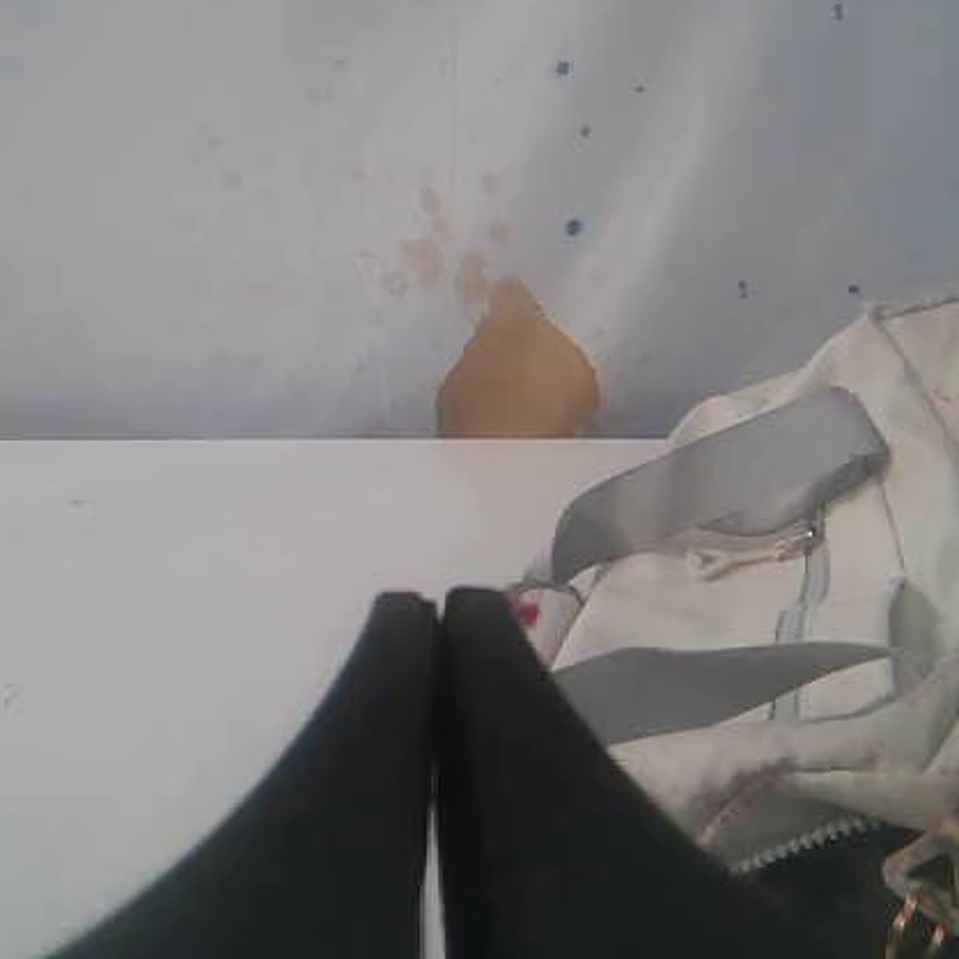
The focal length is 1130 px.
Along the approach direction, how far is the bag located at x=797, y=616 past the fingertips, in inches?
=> Still 11.0 inches.
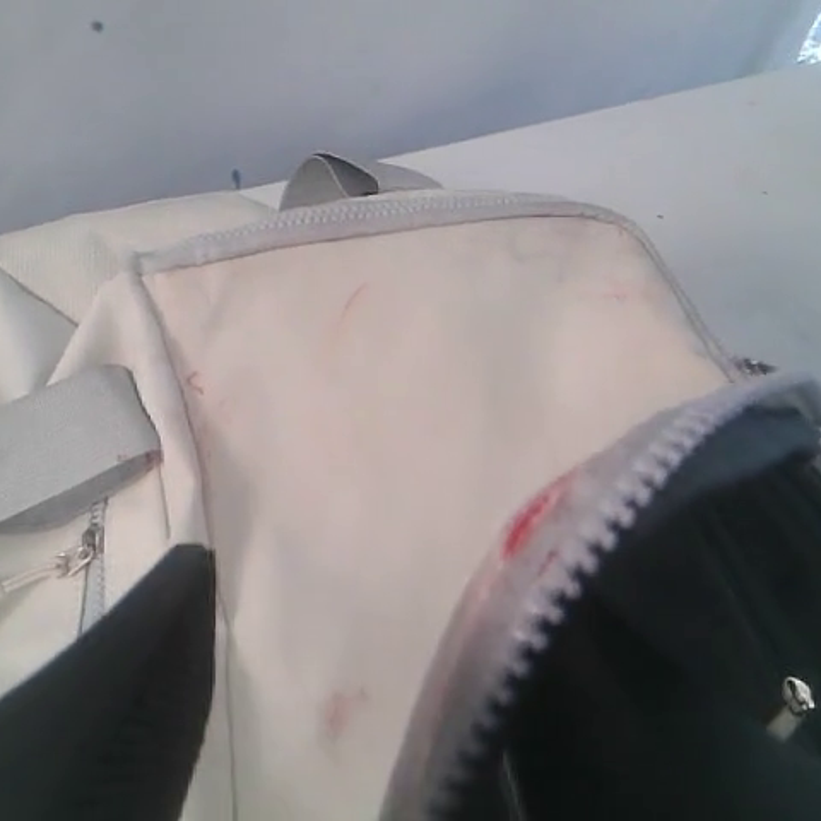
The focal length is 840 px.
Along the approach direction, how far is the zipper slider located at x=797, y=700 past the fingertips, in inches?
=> Still 5.4 inches.
